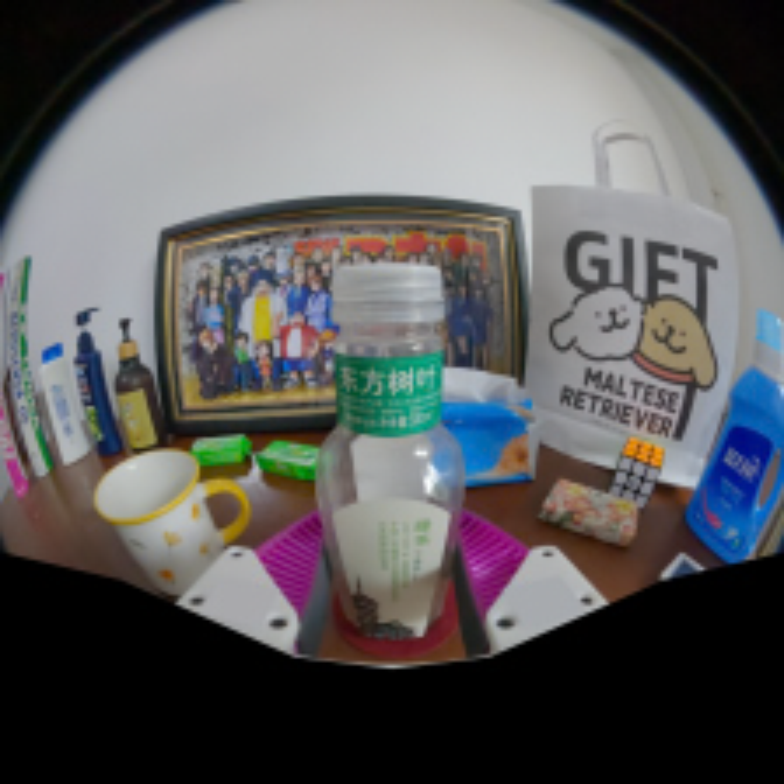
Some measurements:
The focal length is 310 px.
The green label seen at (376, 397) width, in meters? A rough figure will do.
Best guess: 0.03 meters.
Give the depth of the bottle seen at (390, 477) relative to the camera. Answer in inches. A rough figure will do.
I'd estimate 4 inches.
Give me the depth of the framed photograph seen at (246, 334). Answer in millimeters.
Roughly 405 millimeters from the viewpoint.
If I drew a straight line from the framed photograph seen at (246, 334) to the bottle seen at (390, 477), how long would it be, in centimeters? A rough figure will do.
It comes to 39 centimeters.
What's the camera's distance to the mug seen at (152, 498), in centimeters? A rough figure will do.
About 18 centimeters.
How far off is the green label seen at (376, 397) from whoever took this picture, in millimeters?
Roughly 95 millimeters from the viewpoint.
